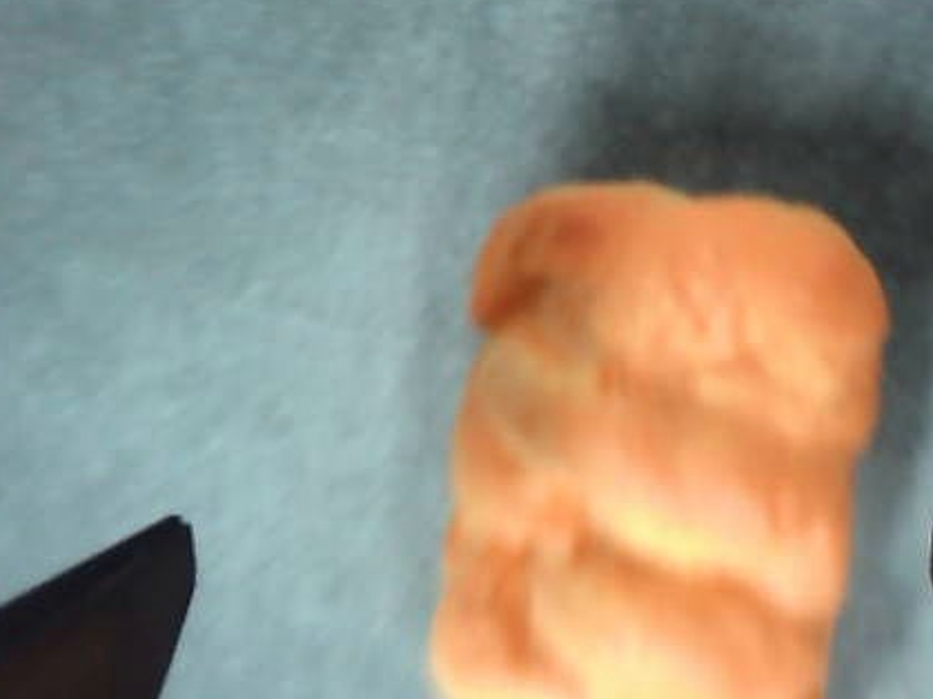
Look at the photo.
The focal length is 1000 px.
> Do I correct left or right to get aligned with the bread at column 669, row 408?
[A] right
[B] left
A
